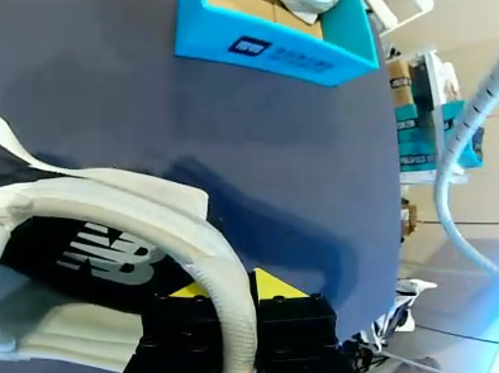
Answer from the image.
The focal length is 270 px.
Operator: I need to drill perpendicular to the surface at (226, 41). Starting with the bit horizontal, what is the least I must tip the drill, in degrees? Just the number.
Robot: 0
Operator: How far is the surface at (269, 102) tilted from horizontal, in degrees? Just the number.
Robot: 0
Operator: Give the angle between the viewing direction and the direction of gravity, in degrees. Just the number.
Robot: 30
